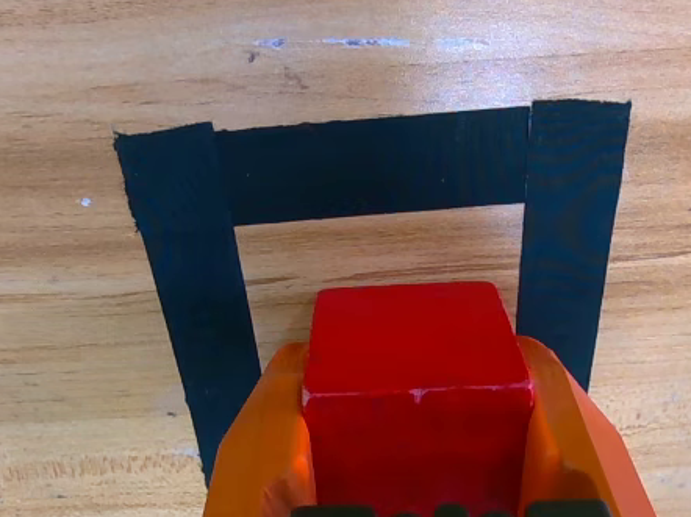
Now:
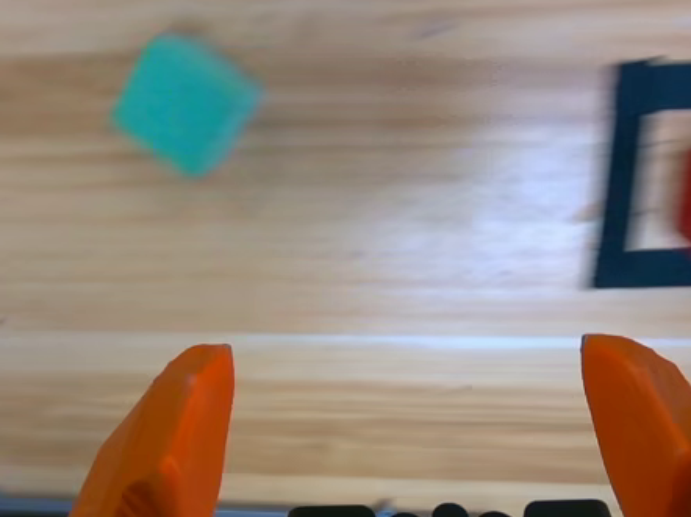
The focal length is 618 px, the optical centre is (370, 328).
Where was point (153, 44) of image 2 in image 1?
out of view
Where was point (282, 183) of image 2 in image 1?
out of view
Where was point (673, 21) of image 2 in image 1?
[206, 46]
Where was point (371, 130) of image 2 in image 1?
out of view
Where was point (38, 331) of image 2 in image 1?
out of view
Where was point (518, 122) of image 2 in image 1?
out of view
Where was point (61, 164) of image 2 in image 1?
out of view
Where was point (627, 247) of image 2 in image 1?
hidden
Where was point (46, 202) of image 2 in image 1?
out of view
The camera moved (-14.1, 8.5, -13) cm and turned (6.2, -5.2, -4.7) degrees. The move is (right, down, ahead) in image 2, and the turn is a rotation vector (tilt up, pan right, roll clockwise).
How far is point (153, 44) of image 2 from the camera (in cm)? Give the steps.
Match in image 1: out of view, so can't triangulate
Depth by eye ≈ 23.6 cm
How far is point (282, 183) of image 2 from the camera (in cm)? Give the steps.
Match in image 1: out of view, so can't triangulate
Depth by eye ≈ 29.3 cm
